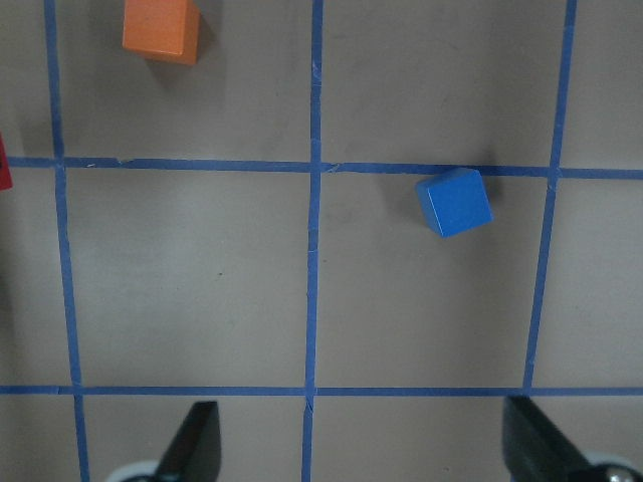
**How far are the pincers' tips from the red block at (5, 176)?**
39.1cm

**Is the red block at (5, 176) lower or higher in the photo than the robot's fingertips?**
higher

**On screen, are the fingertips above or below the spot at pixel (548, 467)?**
above

